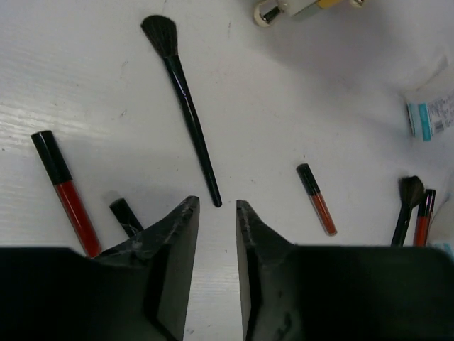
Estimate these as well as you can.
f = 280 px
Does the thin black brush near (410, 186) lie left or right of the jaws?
Right.
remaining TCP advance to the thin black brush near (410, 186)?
0.171 m.
